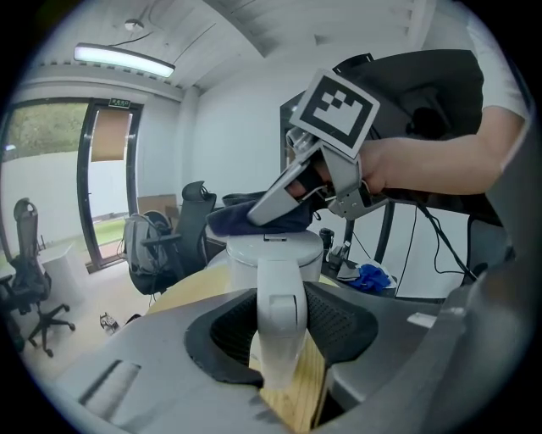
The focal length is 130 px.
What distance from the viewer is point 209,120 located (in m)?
1.45

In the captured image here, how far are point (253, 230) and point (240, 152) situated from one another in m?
1.40

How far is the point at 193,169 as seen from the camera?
1.73m

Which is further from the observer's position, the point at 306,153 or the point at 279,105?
the point at 279,105

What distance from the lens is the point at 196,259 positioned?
0.89 m

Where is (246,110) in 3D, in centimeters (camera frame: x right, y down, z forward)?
(-30.5, -120.1, 117.2)

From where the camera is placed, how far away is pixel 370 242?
85.4 centimetres

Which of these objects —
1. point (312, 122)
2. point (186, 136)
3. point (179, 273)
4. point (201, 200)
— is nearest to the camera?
point (312, 122)

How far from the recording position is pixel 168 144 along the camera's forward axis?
5.140ft

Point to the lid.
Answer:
(291,241)

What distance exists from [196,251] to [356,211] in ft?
3.40

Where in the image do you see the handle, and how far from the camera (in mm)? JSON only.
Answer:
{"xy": [280, 322], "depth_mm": 76}

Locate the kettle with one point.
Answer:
(275, 250)

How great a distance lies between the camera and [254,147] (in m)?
1.21

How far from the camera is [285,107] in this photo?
758 mm

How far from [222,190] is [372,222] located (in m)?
1.60

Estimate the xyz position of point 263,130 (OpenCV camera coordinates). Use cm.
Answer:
(-10.2, -86.5, 113.1)

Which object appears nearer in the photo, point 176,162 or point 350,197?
point 350,197

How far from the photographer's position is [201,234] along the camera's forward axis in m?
0.89

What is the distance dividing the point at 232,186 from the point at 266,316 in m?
1.50
